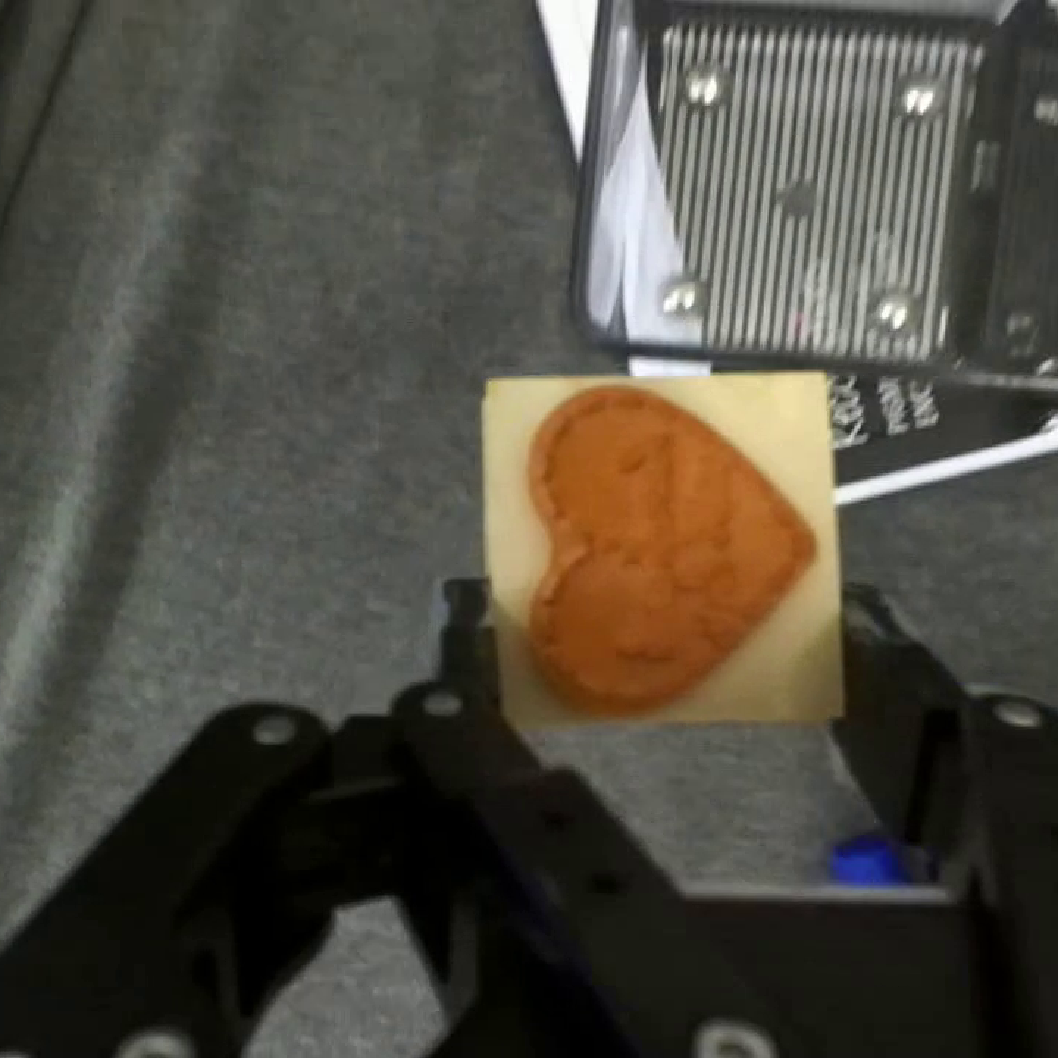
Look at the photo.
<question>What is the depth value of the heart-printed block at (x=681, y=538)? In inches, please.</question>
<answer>about 6.4 in</answer>
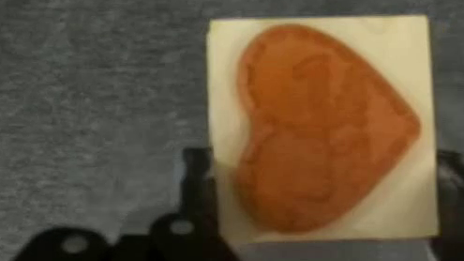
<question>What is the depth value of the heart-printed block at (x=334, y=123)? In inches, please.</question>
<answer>about 6.0 in</answer>
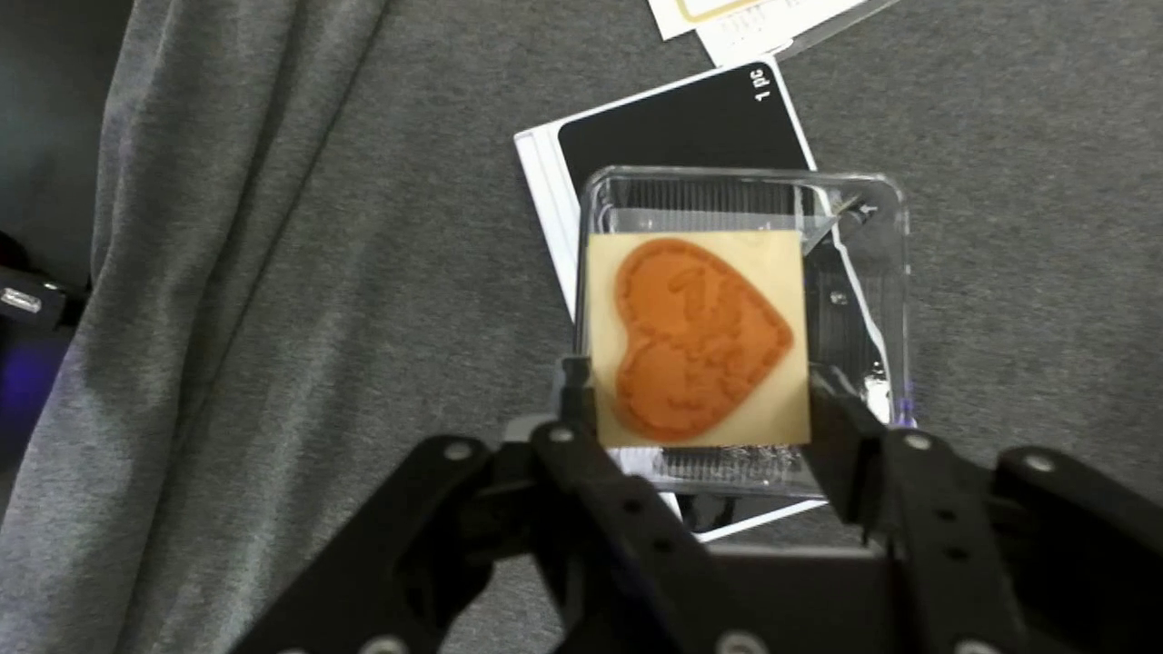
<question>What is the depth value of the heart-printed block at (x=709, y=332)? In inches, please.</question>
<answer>about 6.3 in</answer>
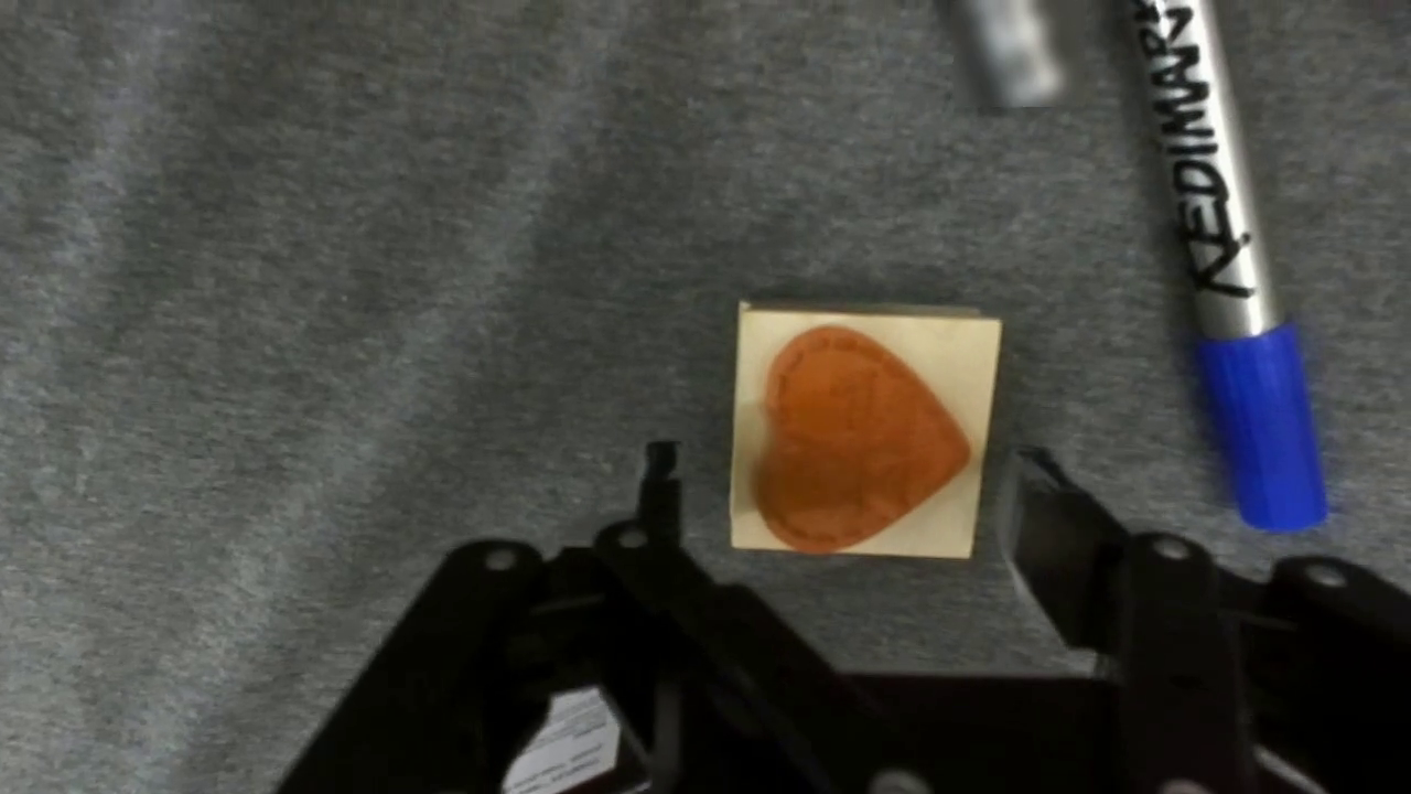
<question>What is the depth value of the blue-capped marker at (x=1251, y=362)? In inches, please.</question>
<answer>about 6.6 in</answer>
